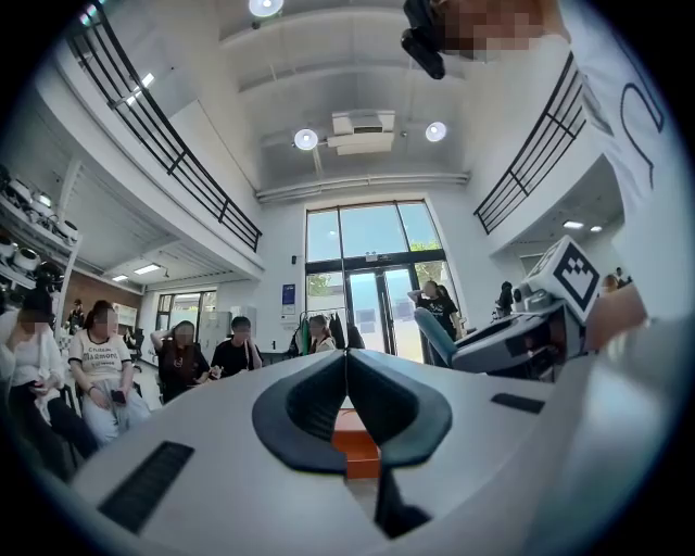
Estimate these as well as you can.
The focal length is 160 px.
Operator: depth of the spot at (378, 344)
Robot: around 7.8ft
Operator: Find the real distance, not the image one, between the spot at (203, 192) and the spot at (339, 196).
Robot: around 7.8ft
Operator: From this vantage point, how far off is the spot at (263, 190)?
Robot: around 10.2ft
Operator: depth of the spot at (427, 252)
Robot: around 8.7ft
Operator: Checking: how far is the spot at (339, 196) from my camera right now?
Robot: around 10.2ft
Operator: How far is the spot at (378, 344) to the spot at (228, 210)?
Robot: around 10.6ft
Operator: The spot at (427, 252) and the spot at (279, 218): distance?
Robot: around 9.5ft
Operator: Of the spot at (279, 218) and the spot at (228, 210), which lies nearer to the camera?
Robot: the spot at (228, 210)
